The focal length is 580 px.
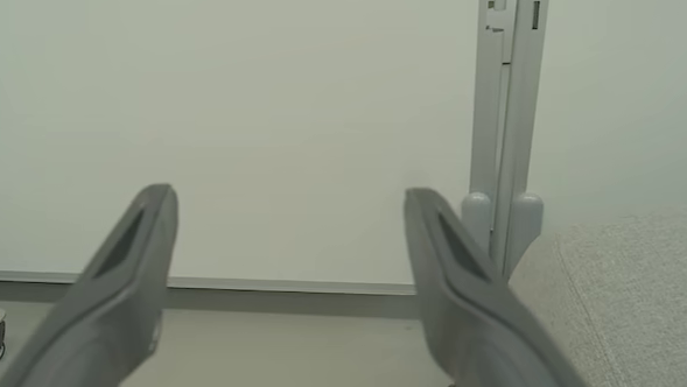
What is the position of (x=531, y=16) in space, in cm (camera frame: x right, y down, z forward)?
(23.4, -22.3, 74.0)

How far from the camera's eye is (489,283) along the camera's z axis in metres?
0.090

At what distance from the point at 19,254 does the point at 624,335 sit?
0.919 meters

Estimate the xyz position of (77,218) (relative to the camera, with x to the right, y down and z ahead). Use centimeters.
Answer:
(-44.1, 4.3, 90.5)

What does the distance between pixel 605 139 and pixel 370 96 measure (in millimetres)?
313

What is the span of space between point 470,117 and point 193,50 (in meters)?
0.395

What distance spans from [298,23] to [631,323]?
1.724 ft

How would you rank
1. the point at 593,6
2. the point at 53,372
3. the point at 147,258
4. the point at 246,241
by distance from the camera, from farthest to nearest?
1. the point at 246,241
2. the point at 593,6
3. the point at 147,258
4. the point at 53,372

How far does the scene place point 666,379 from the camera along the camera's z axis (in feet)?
1.229

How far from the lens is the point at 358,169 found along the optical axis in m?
0.841

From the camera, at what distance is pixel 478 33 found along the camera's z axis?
75.2cm

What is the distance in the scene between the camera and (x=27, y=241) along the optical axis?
931 mm

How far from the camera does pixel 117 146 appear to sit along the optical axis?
845 mm

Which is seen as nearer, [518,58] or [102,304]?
[102,304]

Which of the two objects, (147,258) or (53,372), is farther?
(147,258)

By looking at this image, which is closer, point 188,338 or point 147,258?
point 147,258

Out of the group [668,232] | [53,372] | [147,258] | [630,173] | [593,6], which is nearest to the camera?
[53,372]

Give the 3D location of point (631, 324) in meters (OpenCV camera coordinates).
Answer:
(0.194, 0.089, 0.423)

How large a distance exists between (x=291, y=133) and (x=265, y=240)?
18.6 cm

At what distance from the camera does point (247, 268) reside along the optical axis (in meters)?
0.926

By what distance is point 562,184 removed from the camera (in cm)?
83.0

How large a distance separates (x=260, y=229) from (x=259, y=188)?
0.232 ft

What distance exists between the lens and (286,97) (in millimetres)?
800
